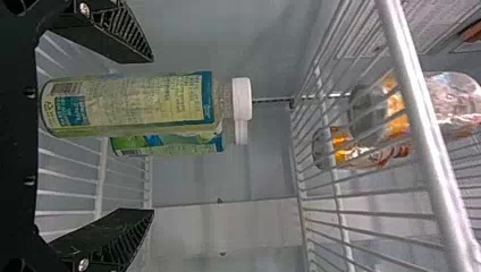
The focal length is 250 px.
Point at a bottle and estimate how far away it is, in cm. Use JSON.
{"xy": [165, 103], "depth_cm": 20.3}
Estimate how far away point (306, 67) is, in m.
0.385
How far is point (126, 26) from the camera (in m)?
0.144
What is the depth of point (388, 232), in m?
0.439
